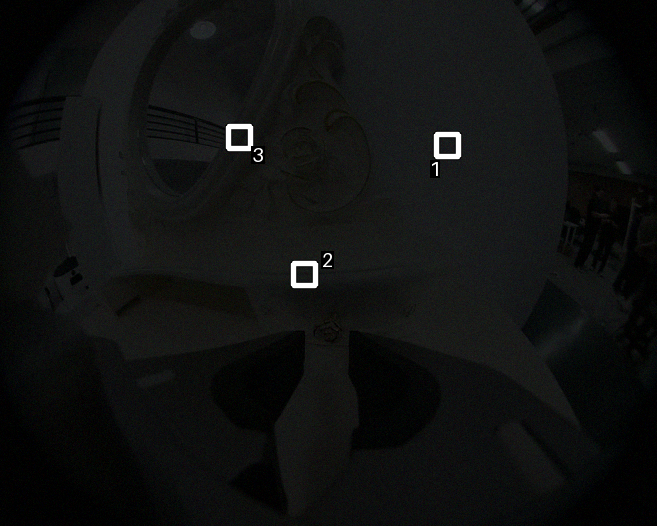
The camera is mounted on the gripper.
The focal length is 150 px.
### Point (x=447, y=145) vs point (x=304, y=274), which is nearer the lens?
point (x=304, y=274)

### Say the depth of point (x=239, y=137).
approx. 0.165 m

